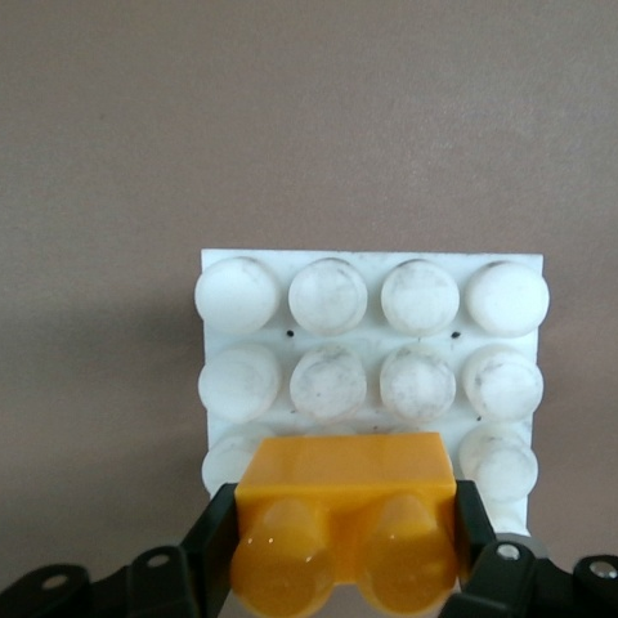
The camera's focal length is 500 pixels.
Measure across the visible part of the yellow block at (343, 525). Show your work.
Real size ~ 4.5 cm
Edges: (341, 437), (345, 583)
Size in pixels = sqrt((345 - 341)**2 + (583 - 437)**2) = 146 px
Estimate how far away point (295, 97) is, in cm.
18.2
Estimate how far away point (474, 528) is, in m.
0.127
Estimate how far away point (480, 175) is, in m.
0.188
